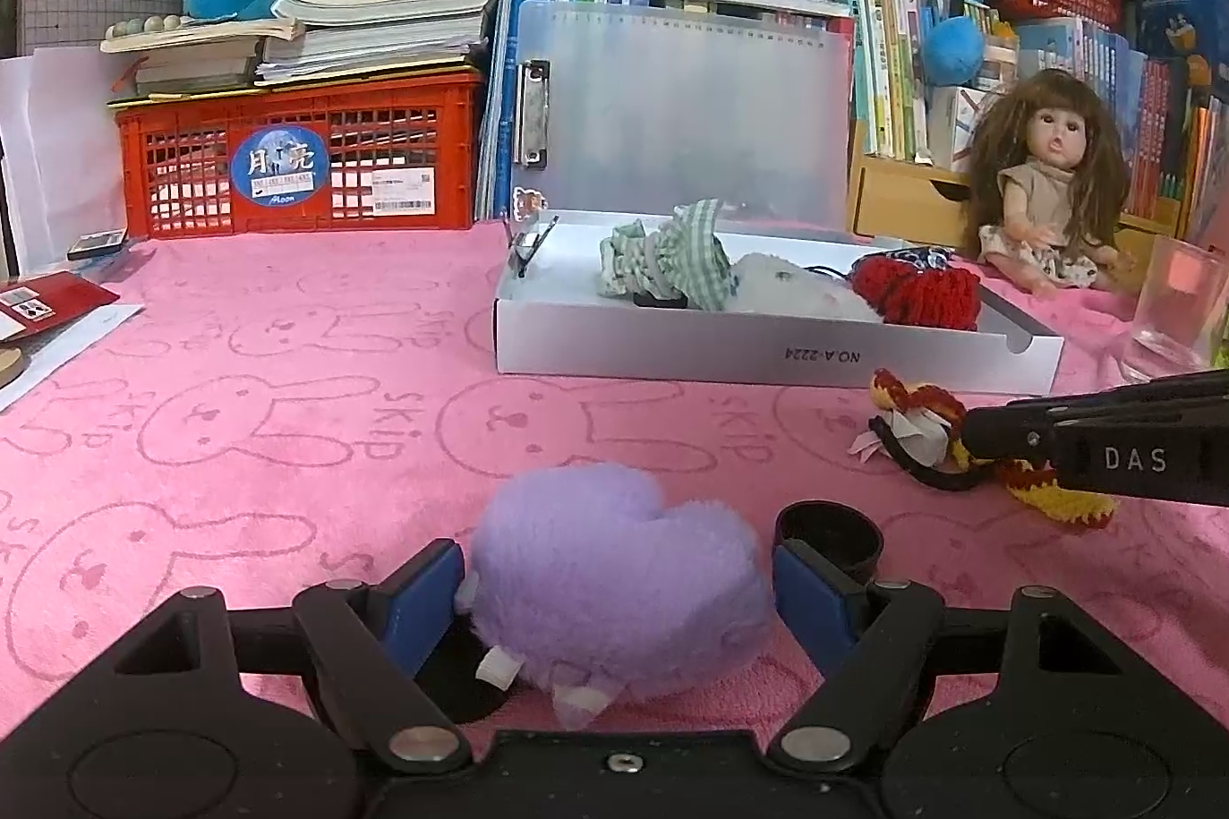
> With pixel x increasing to the right, is the image centre's x minus the red crate at (186, 149)'s x-coordinate negative or positive?
positive
> If the photo were mistakenly rotated 180 degrees and then flipped top-to-bottom, which side of centre would the pink bunny-print cloth at (301, 412) be on, left or right?
right
> From the viewpoint of someone looking back toward the camera, is the red crate at (186, 149) on their left or right?
right
